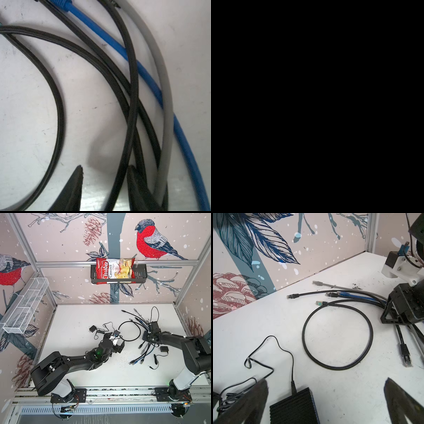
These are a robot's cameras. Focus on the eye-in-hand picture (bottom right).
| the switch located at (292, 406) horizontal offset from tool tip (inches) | left: 2 |
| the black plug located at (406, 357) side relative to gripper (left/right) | right |
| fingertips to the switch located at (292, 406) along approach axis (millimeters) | 44 |
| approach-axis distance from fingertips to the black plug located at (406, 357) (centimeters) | 11 |
